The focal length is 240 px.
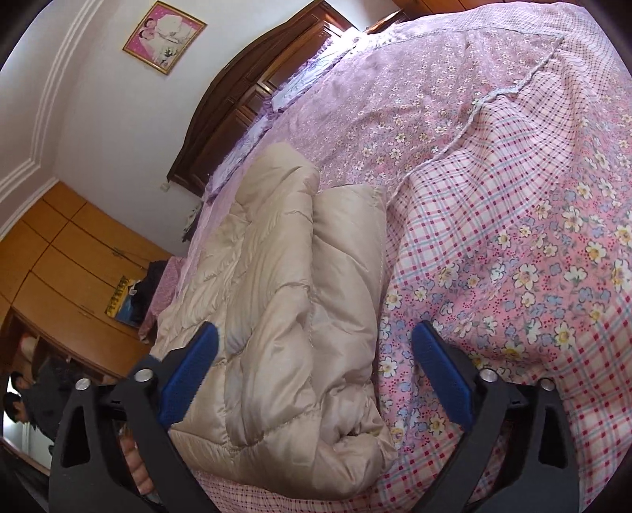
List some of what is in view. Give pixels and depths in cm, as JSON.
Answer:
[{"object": "bedspread", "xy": [493, 252], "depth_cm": 9.9}]

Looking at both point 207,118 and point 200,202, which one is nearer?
point 207,118

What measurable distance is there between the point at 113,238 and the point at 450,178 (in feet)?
9.83

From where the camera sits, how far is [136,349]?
5.335 feet

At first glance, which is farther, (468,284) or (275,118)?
(275,118)

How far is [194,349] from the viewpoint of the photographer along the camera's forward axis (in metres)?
0.08

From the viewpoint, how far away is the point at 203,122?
5.572ft

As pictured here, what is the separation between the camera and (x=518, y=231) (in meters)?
0.09

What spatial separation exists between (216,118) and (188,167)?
546 millimetres

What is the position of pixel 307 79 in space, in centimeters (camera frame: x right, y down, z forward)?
(-3.2, -108.8, 120.1)

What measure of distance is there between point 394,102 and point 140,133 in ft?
7.97

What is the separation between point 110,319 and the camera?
1575mm

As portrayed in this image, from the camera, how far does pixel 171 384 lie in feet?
0.20

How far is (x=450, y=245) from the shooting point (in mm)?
118

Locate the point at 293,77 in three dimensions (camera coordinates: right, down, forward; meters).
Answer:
(-0.144, -1.309, 1.417)

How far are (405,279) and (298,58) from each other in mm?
1995

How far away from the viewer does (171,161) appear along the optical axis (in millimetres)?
1902

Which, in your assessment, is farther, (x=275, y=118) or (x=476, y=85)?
(x=275, y=118)
